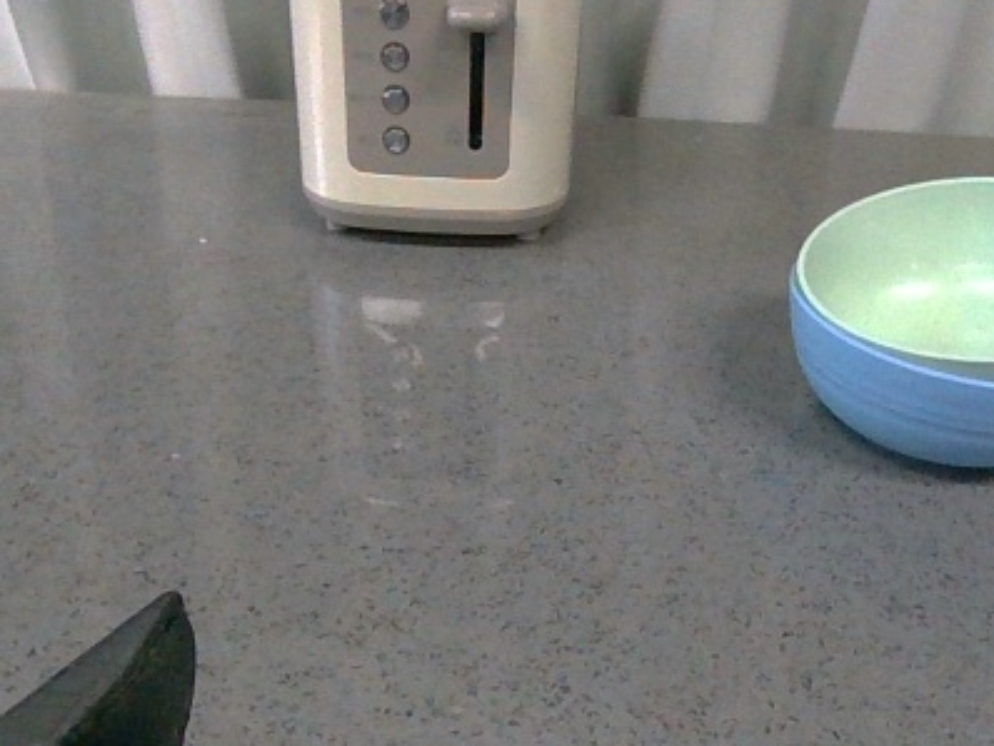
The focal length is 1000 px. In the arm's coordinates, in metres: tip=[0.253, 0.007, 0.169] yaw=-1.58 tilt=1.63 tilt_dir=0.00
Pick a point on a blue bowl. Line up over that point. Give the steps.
Blue bowl: pixel (920, 412)
Where the gripper would land: below the picture
Offset right in the picture: about 0.140 m
Offset up in the picture: about 0.234 m
Picture right, in the arm's axes = (cos(yaw), sin(yaw)) = (cos(-1.58), sin(-1.58)) = (-0.009, -1.000)
Picture up, in the arm's axes = (-sin(yaw), cos(yaw)) = (1.000, -0.009)
Move = offset right * picture right + offset up * picture up = 0.140 * (-0.009, -1.000) + 0.234 * (1.000, -0.009) = (0.233, -0.142) m
Goal = tip + move = (0.253, 0.007) + (0.233, -0.142) = (0.486, -0.135) m
Distance to move = sqrt(0.233^2 + (-0.142)^2) = 0.273 m
Lined up already (within 0.02 m)? 0.273 >= 0.02, so no
